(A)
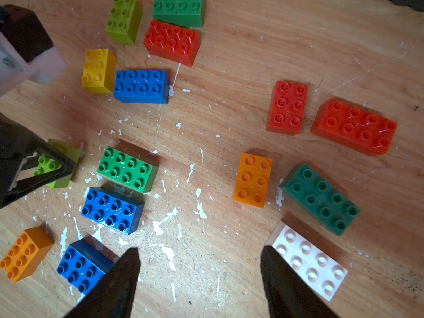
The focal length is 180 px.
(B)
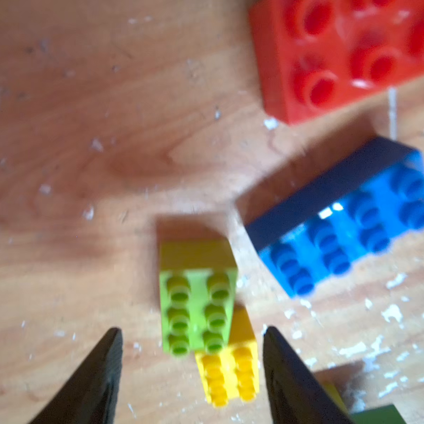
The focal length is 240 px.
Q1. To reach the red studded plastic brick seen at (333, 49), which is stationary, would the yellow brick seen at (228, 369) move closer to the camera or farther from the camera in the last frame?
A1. Closer.

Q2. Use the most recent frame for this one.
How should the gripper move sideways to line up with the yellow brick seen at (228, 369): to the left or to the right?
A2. Right.

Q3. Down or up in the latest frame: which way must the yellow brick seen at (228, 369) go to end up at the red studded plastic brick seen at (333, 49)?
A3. Up.

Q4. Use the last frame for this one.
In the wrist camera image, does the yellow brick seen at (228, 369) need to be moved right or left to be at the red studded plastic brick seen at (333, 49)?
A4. Right.

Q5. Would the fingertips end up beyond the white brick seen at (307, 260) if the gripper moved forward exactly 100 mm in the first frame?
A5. Yes.

